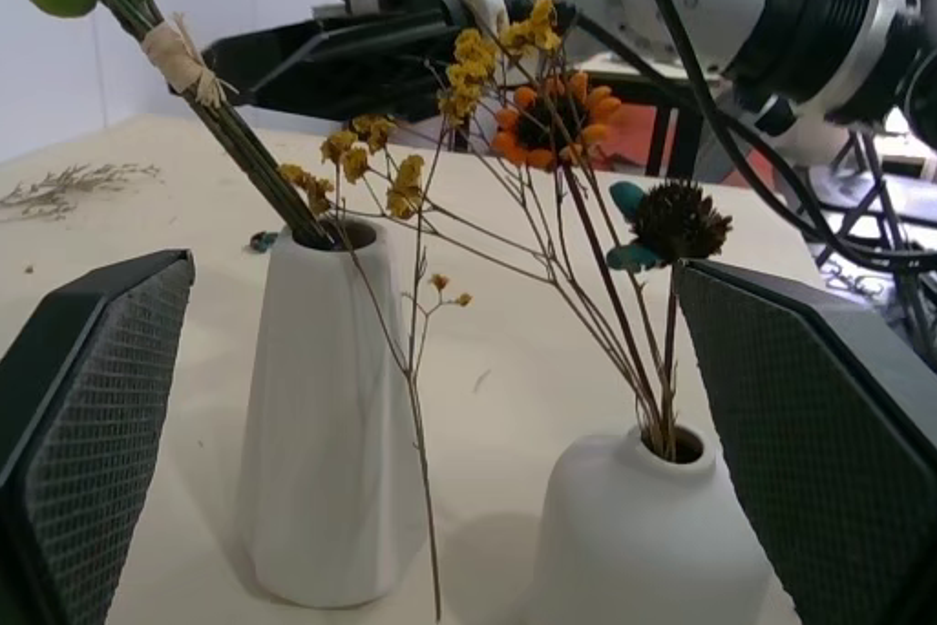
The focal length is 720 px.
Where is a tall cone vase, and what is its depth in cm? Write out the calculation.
Pixel: (327, 415)
Endpoints: (247, 413), (410, 413)
Size in pixels = 410 − 247 = 163 px
Actual size ≈ 6.0 cm
Distance from the camera = focal length × actual size / size in pixels = 720 × 6.0 / 163 = 26.5 cm
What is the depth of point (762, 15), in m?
0.303
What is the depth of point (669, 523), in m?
0.211
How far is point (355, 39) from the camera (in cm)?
25.7
